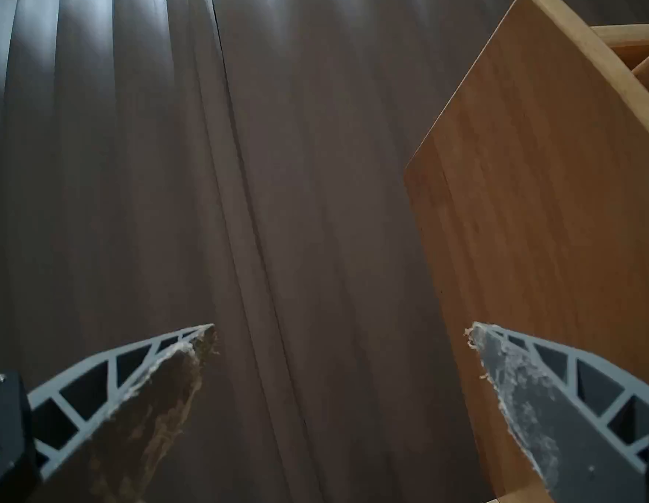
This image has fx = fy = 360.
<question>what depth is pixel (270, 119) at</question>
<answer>About 39.8 in.</answer>
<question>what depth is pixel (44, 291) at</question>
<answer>About 37.8 in.</answer>
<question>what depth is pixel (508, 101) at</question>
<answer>About 6.8 in.</answer>
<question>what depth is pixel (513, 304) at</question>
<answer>About 8.8 in.</answer>
